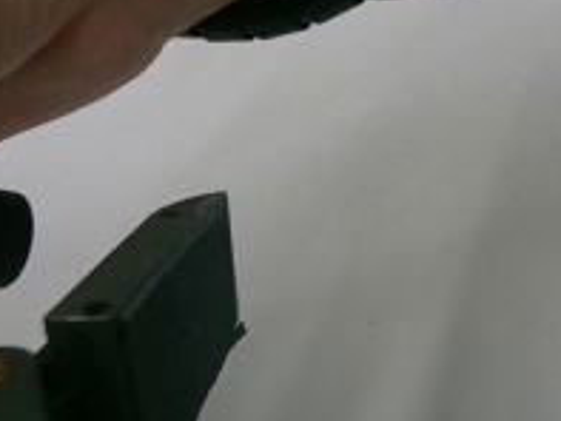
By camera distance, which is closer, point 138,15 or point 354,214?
point 138,15

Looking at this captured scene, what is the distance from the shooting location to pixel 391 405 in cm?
19.7

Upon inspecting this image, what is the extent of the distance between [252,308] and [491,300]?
89 mm

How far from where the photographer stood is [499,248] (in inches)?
9.07

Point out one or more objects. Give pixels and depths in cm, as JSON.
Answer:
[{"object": "white sheet", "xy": [468, 197], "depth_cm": 25.4}]

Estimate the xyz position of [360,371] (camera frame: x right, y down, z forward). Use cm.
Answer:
(2.7, 5.4, 21.0)

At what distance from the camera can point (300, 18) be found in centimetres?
13.7

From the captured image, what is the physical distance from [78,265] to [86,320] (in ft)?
0.722

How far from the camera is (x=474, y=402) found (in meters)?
0.190

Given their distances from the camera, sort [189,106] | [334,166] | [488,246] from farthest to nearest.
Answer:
[189,106] → [334,166] → [488,246]

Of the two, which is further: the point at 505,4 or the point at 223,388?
the point at 505,4

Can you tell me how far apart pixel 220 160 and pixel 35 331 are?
109 millimetres

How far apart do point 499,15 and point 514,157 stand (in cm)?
13.6

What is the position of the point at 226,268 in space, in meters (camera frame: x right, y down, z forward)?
(-0.008, 0.009, 0.100)

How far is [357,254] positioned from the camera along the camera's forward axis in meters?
0.247

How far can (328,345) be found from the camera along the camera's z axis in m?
0.220

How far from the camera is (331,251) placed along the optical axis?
0.252 metres

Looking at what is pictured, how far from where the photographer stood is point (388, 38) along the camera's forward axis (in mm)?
364
